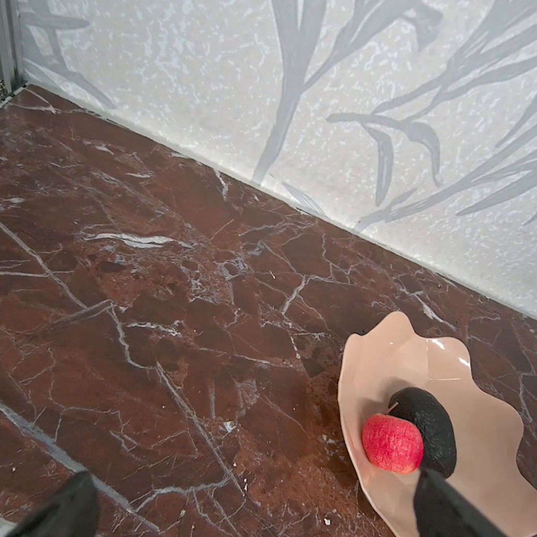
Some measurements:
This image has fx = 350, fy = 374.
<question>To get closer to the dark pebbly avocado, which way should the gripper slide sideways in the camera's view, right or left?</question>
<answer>right</answer>
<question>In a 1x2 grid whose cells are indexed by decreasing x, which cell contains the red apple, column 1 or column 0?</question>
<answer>column 0</answer>
